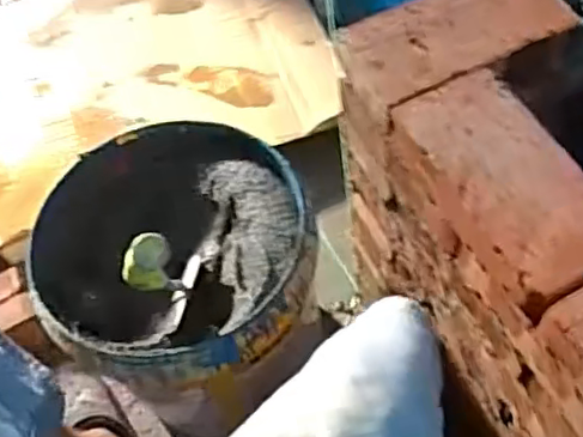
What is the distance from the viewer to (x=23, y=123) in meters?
1.294

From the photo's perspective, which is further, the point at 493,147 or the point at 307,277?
the point at 307,277

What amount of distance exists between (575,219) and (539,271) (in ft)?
0.196

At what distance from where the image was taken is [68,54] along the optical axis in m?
1.389

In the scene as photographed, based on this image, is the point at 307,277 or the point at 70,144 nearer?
the point at 307,277

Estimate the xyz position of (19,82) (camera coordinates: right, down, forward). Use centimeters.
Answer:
(-45.6, -23.1, 135.6)

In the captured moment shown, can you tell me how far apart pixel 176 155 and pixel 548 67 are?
1.502 ft

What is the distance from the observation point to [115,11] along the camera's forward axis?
55.86 inches

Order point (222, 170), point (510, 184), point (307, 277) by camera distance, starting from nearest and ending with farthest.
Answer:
1. point (510, 184)
2. point (307, 277)
3. point (222, 170)

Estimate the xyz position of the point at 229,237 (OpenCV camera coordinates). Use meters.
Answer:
(-0.069, 0.023, 0.892)

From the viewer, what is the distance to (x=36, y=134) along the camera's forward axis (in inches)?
50.73

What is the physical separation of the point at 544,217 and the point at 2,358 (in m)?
0.514

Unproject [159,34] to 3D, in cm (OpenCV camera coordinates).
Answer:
(-23.0, -33.2, 140.8)

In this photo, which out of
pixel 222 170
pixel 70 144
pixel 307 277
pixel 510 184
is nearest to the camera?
pixel 510 184

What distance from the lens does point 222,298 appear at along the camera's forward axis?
0.871 meters

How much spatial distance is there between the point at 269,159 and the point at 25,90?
62.7cm

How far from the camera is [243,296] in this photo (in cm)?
84.3

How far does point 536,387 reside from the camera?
0.655 meters

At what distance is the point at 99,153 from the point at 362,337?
466 mm

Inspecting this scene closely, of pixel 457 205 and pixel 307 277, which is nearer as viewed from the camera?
pixel 457 205

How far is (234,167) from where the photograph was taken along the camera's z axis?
0.911 m

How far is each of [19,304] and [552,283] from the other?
0.796m

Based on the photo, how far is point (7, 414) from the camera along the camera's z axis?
693 mm
